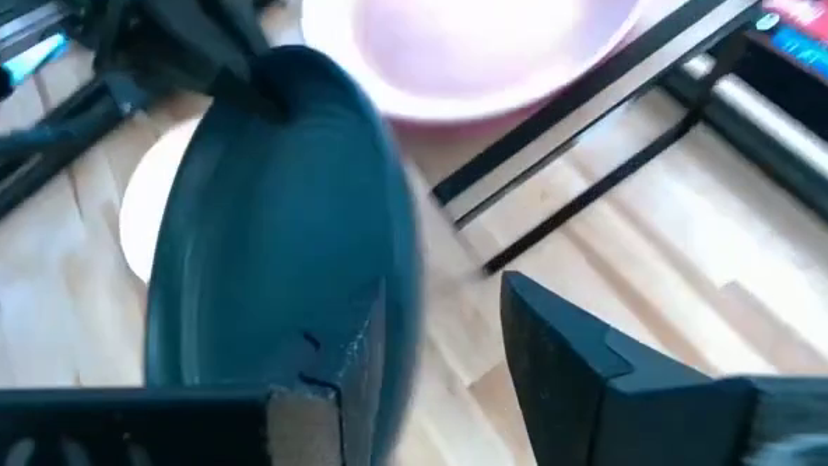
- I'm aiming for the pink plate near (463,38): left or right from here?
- Right, that's it.
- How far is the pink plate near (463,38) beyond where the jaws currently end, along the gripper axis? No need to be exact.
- About 8 in.
